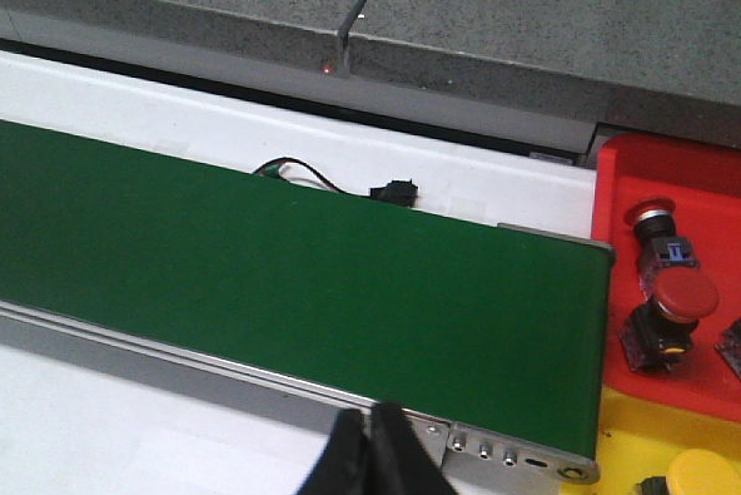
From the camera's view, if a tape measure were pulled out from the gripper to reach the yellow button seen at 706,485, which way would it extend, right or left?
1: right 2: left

1

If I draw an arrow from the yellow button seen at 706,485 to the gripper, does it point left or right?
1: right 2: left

2

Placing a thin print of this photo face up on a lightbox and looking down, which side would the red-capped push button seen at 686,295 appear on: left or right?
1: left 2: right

2

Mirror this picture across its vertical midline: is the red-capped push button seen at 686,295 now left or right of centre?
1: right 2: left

2

